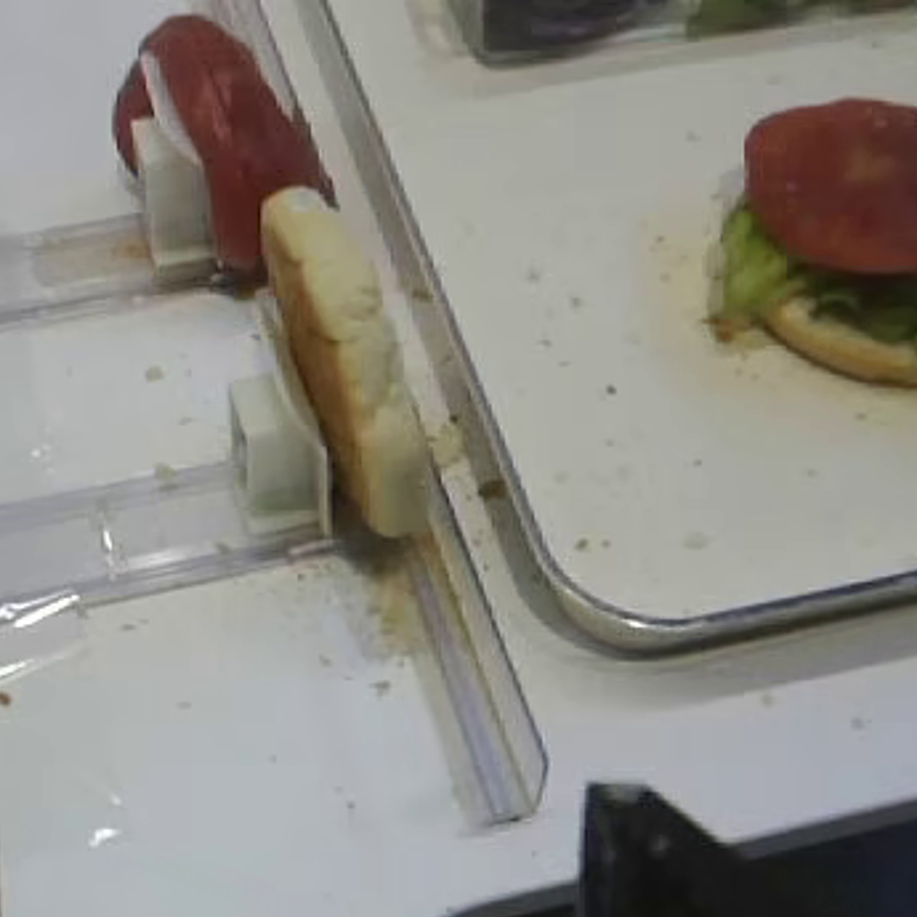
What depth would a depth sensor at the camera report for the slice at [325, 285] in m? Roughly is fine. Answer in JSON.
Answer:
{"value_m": 0.27}
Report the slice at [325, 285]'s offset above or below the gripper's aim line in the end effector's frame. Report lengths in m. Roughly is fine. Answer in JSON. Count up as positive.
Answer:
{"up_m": 0.03}
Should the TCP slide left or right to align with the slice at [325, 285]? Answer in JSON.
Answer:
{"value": "right"}
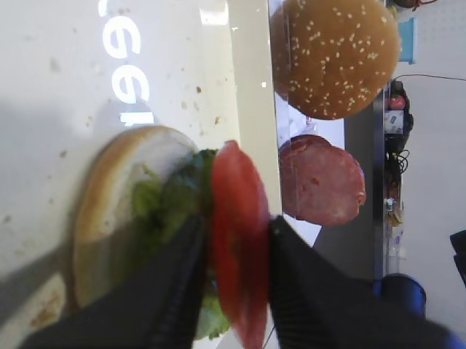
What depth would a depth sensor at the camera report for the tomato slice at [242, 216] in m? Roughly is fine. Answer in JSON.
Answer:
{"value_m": 0.10}
